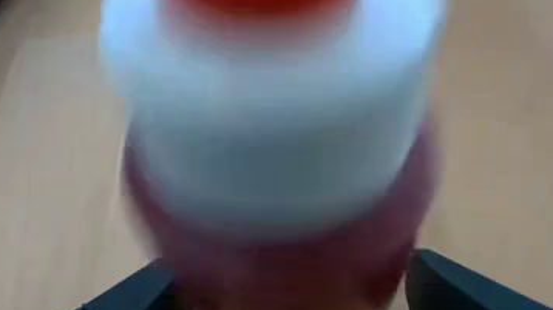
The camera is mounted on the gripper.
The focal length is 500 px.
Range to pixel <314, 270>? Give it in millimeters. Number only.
68

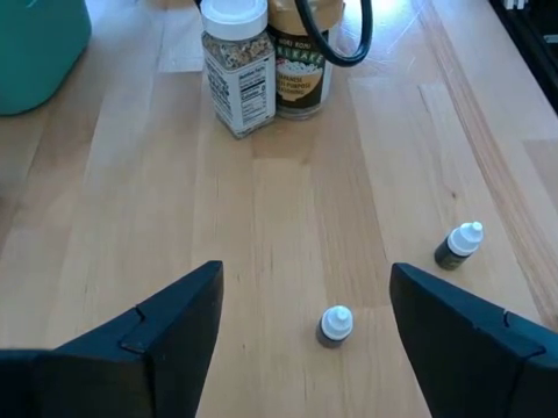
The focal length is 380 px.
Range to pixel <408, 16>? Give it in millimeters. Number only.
427

